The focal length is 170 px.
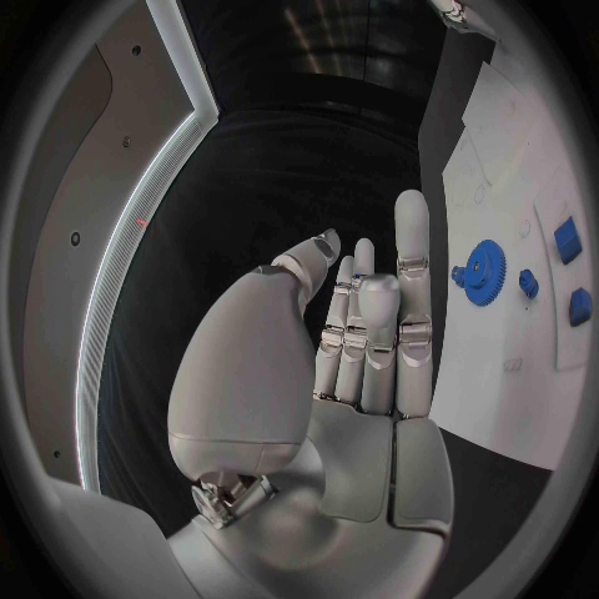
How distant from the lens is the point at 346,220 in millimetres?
607

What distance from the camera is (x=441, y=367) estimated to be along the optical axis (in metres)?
0.195

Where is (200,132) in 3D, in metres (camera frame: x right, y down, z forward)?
(-0.873, -1.157, 1.028)

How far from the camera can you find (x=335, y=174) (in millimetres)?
639

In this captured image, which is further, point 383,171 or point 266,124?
point 266,124

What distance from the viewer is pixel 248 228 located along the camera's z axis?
668mm

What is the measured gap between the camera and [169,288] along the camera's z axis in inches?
27.68

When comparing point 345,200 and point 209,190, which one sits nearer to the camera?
point 345,200

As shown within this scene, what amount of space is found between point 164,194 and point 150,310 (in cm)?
77.4

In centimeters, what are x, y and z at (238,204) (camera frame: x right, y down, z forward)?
(-29.6, -36.5, 71.8)

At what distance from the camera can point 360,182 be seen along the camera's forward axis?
624 millimetres

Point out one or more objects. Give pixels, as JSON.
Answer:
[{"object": "blue gear", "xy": [479, 270]}]

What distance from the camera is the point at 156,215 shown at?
921 mm

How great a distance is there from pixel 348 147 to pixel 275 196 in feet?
1.350

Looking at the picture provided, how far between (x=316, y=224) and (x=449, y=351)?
0.533 m

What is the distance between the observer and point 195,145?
103.4 cm

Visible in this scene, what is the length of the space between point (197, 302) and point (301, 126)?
0.922 meters
